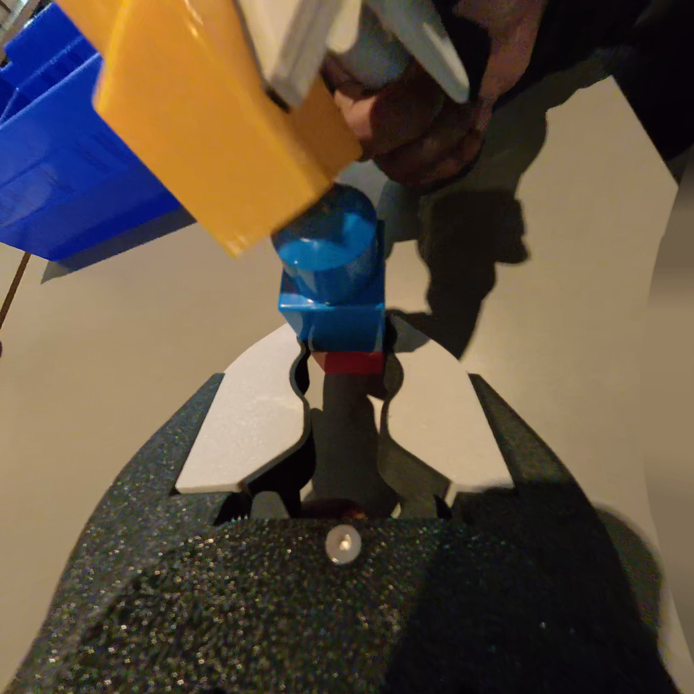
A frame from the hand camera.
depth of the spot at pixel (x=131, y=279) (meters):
0.268
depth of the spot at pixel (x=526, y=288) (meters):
0.140
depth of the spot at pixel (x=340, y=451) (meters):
0.148
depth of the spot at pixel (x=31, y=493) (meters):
0.223
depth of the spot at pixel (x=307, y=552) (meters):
0.049
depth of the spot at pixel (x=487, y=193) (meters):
0.164
